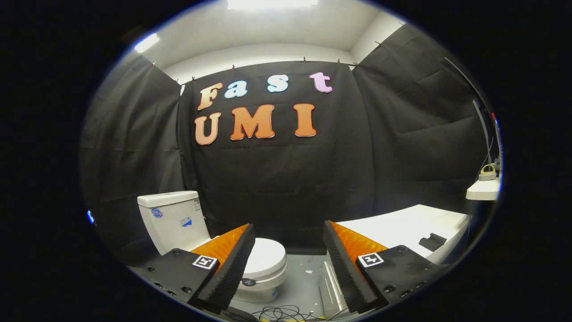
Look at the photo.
Operator: How far off is the surface at (236, 171) from the surface at (380, 100)? Reply in plain English.
Robot: A straight line from the surface at (380, 100) to the surface at (236, 171) would be 1.446 metres long.
Operator: Need depth of the surface at (331, 106) from the camera. Reply in plain English.
Robot: The depth of the surface at (331, 106) is 1.140 metres.
Operator: Judging by depth only, is the surface at (212, 128) nearer to the viewer than the surface at (199, 210)?
Robot: no
Operator: Guess how far the surface at (328, 133) is from the lens. Reply in plain English.
Robot: The depth at the surface at (328, 133) is 1.140 metres.
Operator: What distance separates the surface at (380, 100) from the camera? Reply in plain English.
Robot: The camera sees the surface at (380, 100) at a depth of 0.967 metres.
Operator: What is the distance between the camera and the surface at (396, 117)? Reply in plain English.
Robot: By my estimate, the surface at (396, 117) is 0.887 metres from the camera.
Operator: Estimate the distance between the camera and the surface at (236, 171). Reply in plain English.
Robot: The photo places the surface at (236, 171) at a depth of 1.214 metres.
Operator: distance the surface at (328, 133) and the surface at (212, 128)
Reply in plain English.
Robot: The surface at (328, 133) and the surface at (212, 128) are 1.080 metres apart.
